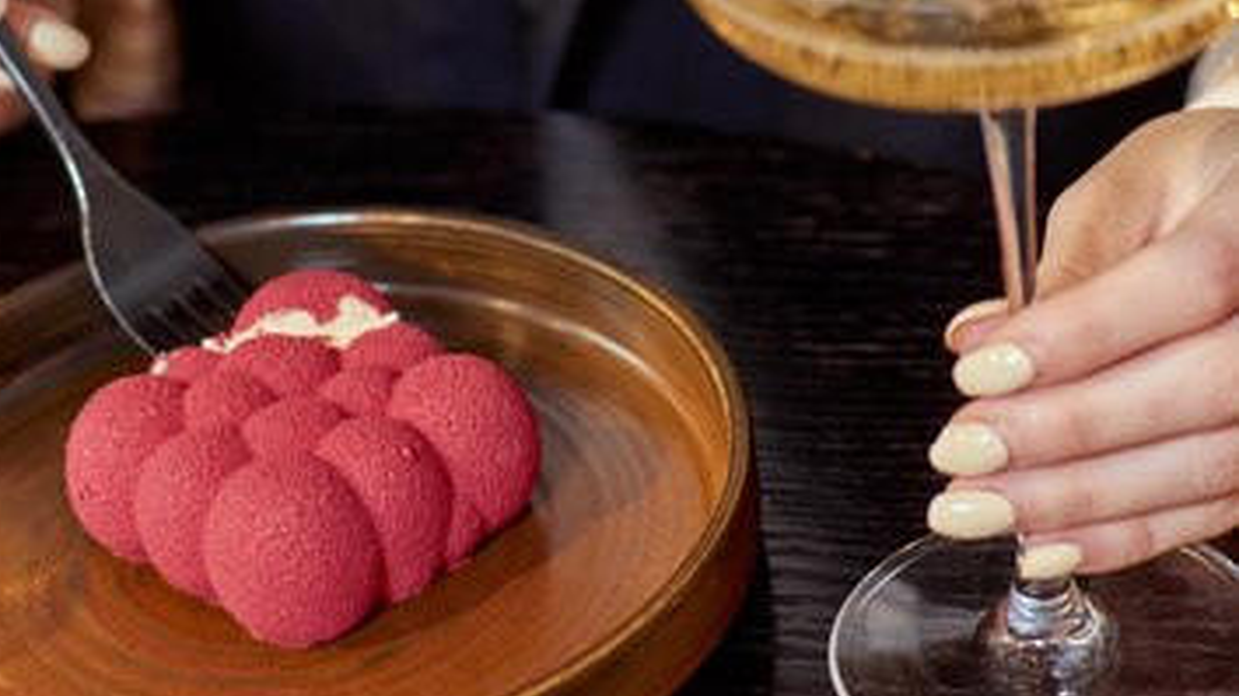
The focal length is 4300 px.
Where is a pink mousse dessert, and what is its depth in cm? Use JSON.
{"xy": [306, 459], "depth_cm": 73.9}
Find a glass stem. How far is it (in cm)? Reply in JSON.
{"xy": [1016, 285], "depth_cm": 72.3}
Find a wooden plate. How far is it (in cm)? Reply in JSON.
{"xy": [194, 687], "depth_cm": 73.8}
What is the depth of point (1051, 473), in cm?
70.8
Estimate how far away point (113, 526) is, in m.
0.76
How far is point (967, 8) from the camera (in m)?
0.66
